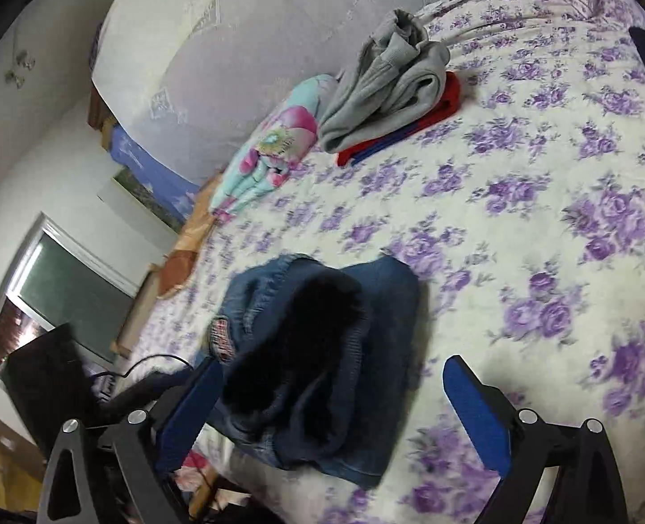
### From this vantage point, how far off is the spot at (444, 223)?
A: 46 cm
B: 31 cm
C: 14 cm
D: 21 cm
D

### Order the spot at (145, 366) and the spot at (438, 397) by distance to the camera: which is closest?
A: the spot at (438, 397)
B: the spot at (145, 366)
A

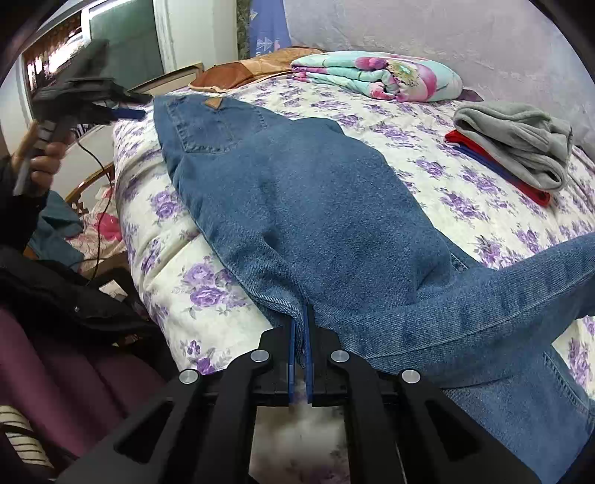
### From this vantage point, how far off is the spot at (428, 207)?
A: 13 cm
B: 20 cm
B

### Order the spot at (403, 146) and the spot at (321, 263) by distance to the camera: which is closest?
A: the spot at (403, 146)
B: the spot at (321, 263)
B

